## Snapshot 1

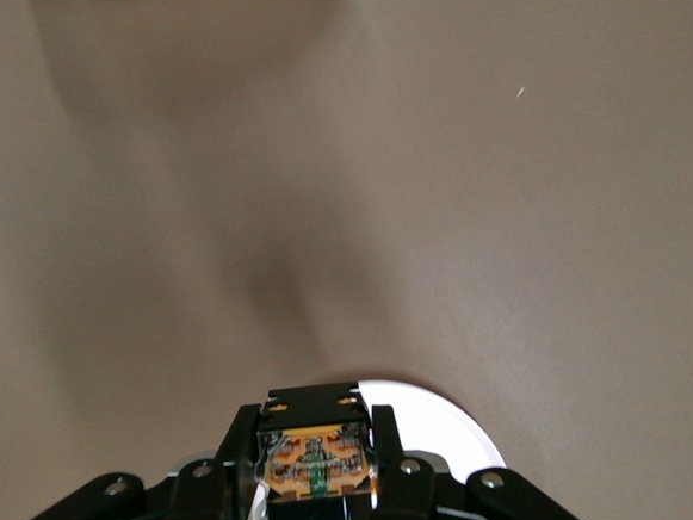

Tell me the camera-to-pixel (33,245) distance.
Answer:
approx. 37.5 cm
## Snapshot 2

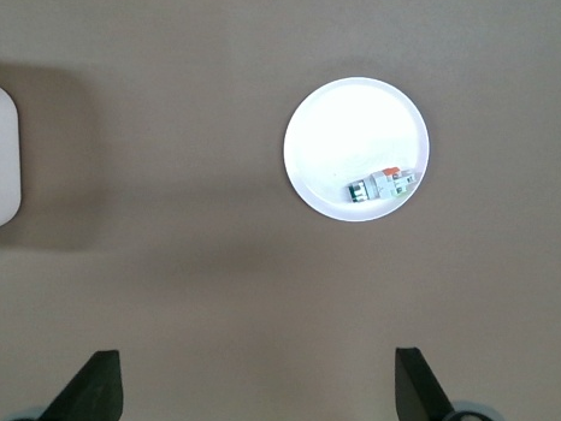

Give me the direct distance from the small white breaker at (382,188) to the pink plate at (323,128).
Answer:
approx. 10.7 cm
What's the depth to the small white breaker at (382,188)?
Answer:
approx. 57.6 cm
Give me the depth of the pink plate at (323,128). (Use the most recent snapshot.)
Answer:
approx. 59.3 cm
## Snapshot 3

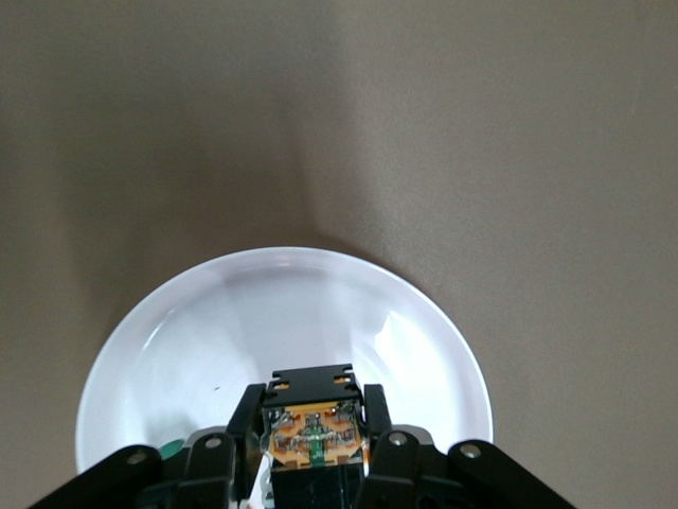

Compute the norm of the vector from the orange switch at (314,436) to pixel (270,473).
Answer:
approx. 1.9 cm
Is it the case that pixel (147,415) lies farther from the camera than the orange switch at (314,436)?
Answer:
yep
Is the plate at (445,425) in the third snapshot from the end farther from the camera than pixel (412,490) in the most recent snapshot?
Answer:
yep
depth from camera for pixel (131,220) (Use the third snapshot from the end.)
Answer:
approx. 36.7 cm
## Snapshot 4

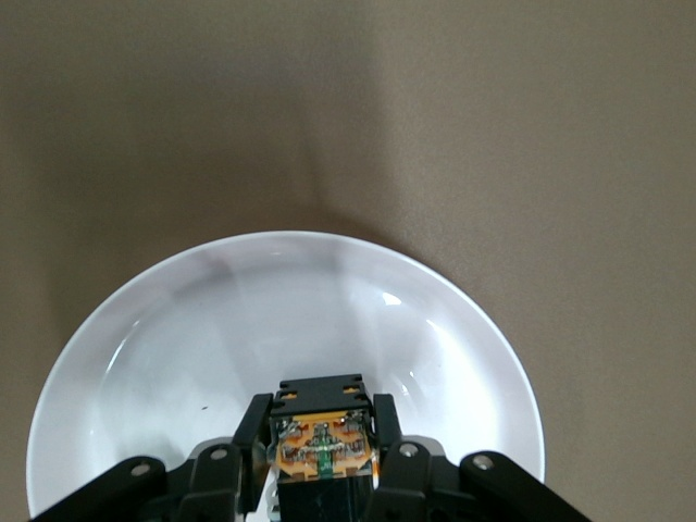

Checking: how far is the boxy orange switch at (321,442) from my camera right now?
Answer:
approx. 13.4 cm
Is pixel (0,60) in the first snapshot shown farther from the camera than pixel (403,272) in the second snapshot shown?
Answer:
nope
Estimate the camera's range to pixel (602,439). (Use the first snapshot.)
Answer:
approx. 32.0 cm
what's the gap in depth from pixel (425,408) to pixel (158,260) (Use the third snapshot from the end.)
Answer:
approx. 54.1 cm
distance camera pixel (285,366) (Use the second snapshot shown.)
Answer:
approx. 67.9 cm
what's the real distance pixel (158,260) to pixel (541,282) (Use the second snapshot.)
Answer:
approx. 52.4 cm
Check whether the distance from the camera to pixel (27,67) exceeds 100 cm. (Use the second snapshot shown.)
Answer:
nope
